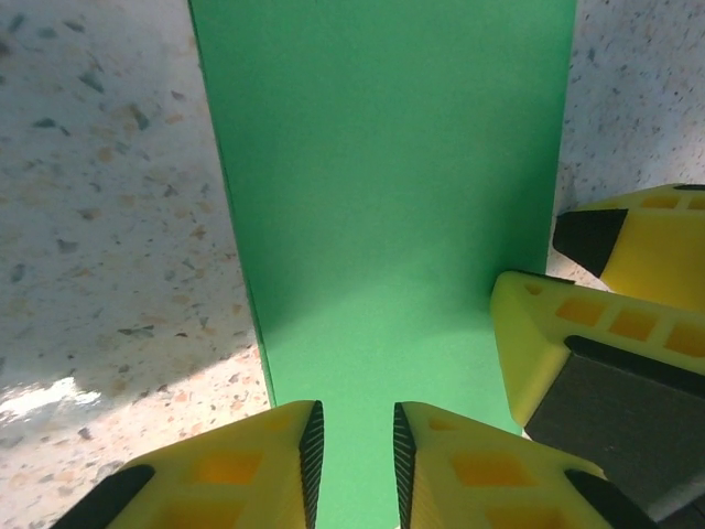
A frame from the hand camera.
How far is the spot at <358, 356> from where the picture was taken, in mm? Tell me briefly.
Seen from the camera, the spot at <358, 356> lies at a depth of 126 mm.
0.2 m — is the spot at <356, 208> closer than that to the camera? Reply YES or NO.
YES
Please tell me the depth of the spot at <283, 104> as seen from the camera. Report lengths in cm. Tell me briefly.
In camera coordinates, the spot at <283, 104> has a depth of 9.0 cm.
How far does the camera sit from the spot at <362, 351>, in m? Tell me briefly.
The range from the camera to the spot at <362, 351> is 0.126 m.
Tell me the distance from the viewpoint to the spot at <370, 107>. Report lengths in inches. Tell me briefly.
The spot at <370, 107> sits 4.0 in from the camera.
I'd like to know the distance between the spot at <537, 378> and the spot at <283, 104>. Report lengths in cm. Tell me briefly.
The spot at <537, 378> and the spot at <283, 104> sit about 8.7 cm from each other.
